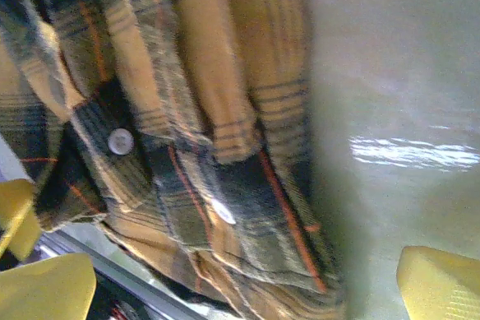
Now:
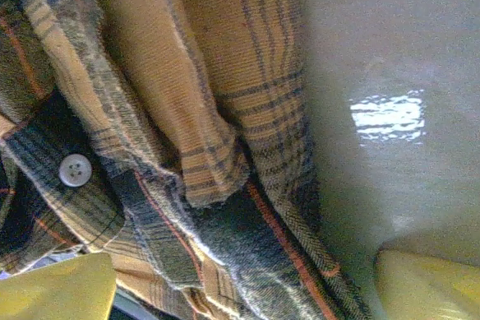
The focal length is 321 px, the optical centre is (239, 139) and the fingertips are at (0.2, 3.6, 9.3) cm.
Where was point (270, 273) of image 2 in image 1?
[268, 222]
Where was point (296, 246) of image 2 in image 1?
[289, 204]
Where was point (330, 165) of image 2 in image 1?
[320, 153]
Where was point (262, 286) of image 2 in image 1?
[261, 235]
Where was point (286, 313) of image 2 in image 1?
[276, 261]
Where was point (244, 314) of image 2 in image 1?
[243, 266]
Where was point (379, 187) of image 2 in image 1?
[356, 173]
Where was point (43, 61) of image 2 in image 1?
[109, 52]
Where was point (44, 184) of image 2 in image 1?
[98, 148]
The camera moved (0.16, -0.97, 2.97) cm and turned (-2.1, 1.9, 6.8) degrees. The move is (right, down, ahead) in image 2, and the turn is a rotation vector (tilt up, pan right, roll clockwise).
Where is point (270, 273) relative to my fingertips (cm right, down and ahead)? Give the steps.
In image 1: (268, 222)
Lens distortion: small
Corrected for the turn = (268, 222) rotated by (2.1, -1.9, -6.8) degrees = (266, 206)
Disparity in y = 206 - 273 = -67 px
Pixels from centre = 206 - 139 = 67 px
Depth = (focal length * move down - pixels from centre * move ahead) / disparity = (321 * (-0.97) - 67 * 2.97) / (-67) = (-311.37 - 198.99) / (-67) = -510.36 / (-67) = 7.6 cm
Right of the camera = (x - centre x) * depth / focal length = (270 - 239) * 7.6 / 321 = 0.7 cm
Down from the camera = (y - centre y) * depth / focal length = (273 - 139) * 7.6 / 321 = 3.2 cm
From the fingertips = (right, down, depth) - fingertips = (0.7, 3.2, 7.6) - (0.2, 3.6, 9.3) = (0.5, -0.4, -1.7) cm
Would the fingertips close on that exact spot? maybe
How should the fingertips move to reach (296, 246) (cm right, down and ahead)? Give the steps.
In image 1: (289, 204)
Lens distortion: small
Corrected for the turn = (289, 204) rotated by (2.1, -1.9, -6.8) degrees = (284, 186)
Disparity in y = 186 - 246 = -60 px
Pixels from centre = 186 - 139 = 47 px
Depth = (focal length * move down - pixels from centre * move ahead) / disparity = (321 * (-0.97) - 47 * 2.97) / (-60) = (-311.37 - 139.59) / (-60) = -450.96 / (-60) = 7.5 cm
Right of the camera = (x - centre x) * depth / focal length = (296 - 239) * 7.5 / 321 = 1.3 cm
Down from the camera = (y - centre y) * depth / focal length = (246 - 139) * 7.5 / 321 = 2.5 cm
From the fingertips = (right, down, depth) - fingertips = (1.3, 2.5, 7.5) - (0.2, 3.6, 9.3) = (1.1, -1.1, -1.8) cm
Would the fingertips close on that exact spot? maybe
